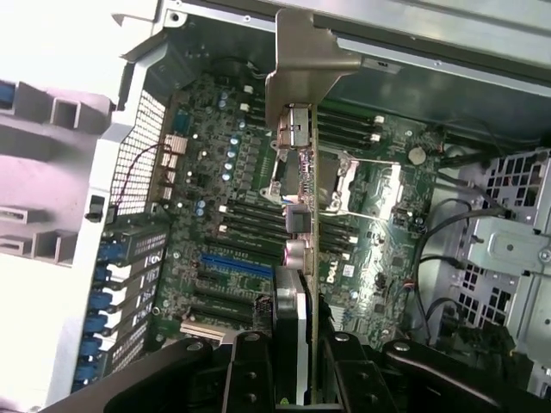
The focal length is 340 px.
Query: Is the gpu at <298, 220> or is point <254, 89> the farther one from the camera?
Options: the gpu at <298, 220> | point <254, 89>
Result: point <254, 89>
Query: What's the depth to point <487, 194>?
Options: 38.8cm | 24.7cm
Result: 38.8cm
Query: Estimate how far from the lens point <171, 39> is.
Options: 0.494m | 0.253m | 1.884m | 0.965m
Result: 0.253m
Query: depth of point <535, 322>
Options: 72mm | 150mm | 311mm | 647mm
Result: 311mm
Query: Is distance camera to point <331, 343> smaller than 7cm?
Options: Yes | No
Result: No
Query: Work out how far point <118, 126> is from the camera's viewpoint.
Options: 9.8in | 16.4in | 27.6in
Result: 9.8in
